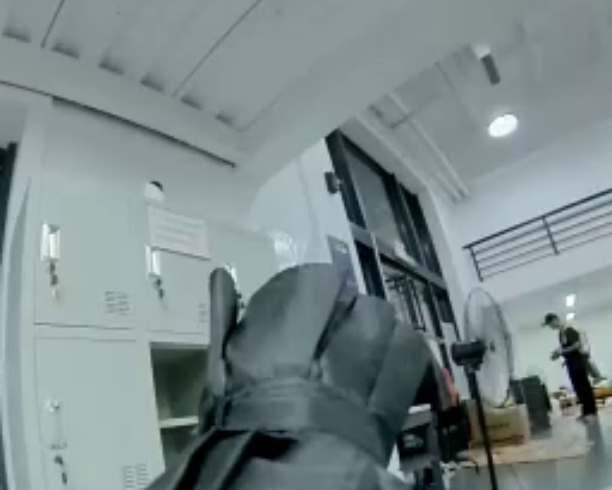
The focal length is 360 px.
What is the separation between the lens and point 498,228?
634.0cm

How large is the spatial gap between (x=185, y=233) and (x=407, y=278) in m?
4.286

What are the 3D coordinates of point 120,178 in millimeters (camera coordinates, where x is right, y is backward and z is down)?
(-867, -1690, -360)

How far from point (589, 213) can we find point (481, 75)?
8.995 feet

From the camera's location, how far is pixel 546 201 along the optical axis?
5.822m

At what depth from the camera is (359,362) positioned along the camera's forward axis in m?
0.103

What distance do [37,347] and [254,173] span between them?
75.01 inches

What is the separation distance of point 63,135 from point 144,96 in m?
0.533

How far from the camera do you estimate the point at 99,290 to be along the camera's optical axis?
2.778 feet

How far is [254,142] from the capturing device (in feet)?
7.719

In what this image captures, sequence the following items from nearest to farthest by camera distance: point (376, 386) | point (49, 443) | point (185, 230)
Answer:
point (376, 386), point (49, 443), point (185, 230)

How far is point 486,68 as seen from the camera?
4851 millimetres

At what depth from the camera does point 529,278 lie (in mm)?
5816

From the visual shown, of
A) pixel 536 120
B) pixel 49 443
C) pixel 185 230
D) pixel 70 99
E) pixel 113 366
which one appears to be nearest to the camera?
pixel 49 443

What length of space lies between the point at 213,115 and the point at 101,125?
72.8 cm

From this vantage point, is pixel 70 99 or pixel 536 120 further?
pixel 536 120

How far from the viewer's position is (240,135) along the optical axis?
96.17 inches

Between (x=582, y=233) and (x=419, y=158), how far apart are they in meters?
2.966

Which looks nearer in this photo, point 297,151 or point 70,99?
point 70,99

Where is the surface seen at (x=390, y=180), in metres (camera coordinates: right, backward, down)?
(1.459, -6.540, -1.153)

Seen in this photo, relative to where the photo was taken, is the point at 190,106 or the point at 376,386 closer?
the point at 376,386

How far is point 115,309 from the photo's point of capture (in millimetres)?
854

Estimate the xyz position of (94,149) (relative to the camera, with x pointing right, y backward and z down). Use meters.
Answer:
(-0.980, -1.653, -0.509)
